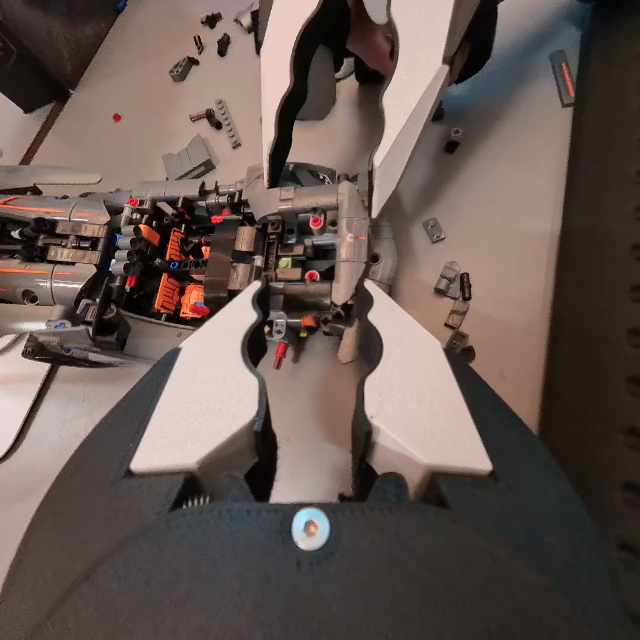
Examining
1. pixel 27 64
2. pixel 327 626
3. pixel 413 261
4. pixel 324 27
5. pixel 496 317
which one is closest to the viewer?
pixel 327 626

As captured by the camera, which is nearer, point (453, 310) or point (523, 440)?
point (523, 440)

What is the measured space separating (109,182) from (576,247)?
1.219ft

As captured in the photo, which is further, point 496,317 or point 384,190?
point 496,317

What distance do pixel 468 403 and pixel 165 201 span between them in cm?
21.0

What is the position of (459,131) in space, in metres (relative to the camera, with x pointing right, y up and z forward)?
(0.095, 0.128, 0.209)

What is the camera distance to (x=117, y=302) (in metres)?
0.17

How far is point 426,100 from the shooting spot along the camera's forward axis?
0.421ft

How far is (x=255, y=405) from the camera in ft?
0.24

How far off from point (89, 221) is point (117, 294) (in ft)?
0.15

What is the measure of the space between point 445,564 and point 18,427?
305mm

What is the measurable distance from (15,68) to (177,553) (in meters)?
0.51

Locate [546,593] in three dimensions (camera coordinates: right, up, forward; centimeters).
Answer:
(3.1, -3.8, 4.4)

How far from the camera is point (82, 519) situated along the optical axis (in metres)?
0.05

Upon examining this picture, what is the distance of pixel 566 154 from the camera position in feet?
0.63

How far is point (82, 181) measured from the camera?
0.18 metres

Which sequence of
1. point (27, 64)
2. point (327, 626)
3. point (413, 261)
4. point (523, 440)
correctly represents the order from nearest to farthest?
point (327, 626) < point (523, 440) < point (413, 261) < point (27, 64)

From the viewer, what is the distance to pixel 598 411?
0.447ft

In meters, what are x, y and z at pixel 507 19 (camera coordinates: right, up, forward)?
(0.141, 0.228, 0.232)

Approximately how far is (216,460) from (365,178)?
169 millimetres

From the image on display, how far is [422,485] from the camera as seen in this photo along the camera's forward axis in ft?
0.21

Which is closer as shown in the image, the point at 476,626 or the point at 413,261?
the point at 476,626

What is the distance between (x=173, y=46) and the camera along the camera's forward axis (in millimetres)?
330
